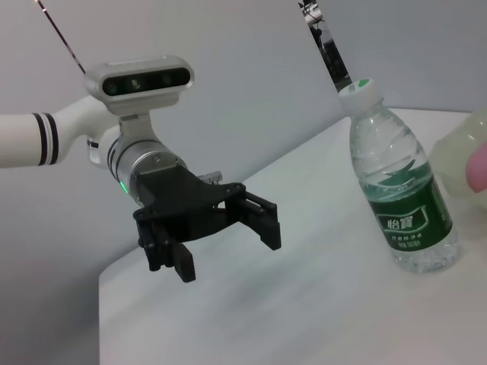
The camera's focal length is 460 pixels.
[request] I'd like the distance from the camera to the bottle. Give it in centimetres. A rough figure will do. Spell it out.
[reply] Thirty-nine centimetres.
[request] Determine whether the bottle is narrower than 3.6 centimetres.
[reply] Nope.
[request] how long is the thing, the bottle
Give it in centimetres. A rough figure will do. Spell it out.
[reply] Eighteen centimetres.
